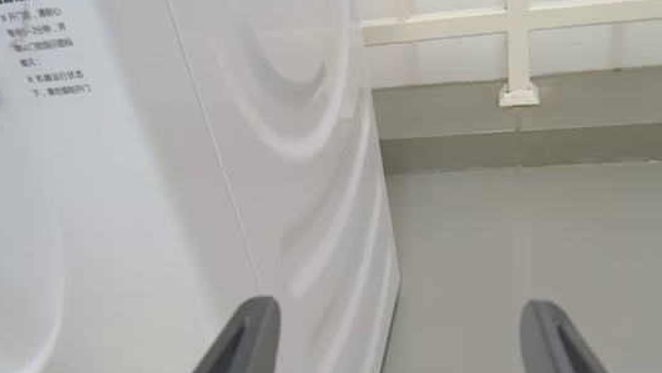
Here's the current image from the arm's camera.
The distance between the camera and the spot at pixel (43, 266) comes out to 13.9 inches.
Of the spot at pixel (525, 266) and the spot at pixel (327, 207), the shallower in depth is the spot at pixel (327, 207).
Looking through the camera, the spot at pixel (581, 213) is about 31.8 inches away.
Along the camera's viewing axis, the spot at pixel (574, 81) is 41.3 inches out.
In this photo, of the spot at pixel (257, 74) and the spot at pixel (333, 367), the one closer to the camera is the spot at pixel (257, 74).
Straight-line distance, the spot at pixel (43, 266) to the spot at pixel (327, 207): 8.1 inches.
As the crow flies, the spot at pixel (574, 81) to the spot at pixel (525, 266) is 18.0 inches.
